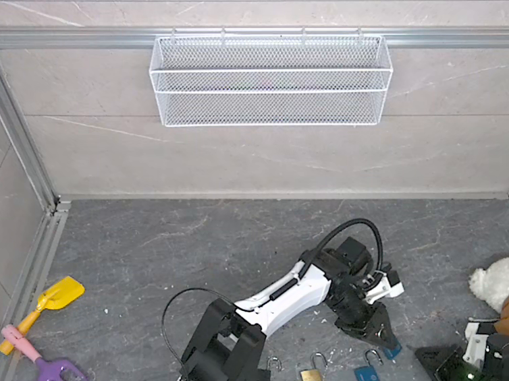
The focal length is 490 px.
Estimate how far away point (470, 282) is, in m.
1.029
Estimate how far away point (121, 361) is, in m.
0.958
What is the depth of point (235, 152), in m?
1.161
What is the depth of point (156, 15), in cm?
92.1
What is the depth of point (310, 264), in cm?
80.2
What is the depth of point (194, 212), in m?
1.206
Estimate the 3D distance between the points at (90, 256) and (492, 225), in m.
0.953
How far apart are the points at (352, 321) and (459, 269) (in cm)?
34.2
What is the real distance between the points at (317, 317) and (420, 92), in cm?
52.7
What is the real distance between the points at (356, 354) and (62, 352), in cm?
57.7
